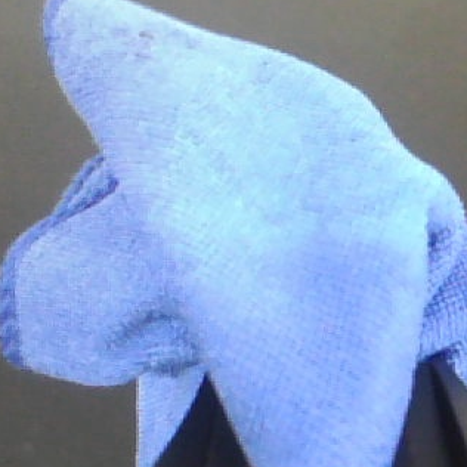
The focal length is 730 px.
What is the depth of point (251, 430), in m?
0.091
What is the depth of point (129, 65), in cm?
11.8
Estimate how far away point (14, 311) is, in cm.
13.3
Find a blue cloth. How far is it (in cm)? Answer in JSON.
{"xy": [254, 257], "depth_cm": 10.5}
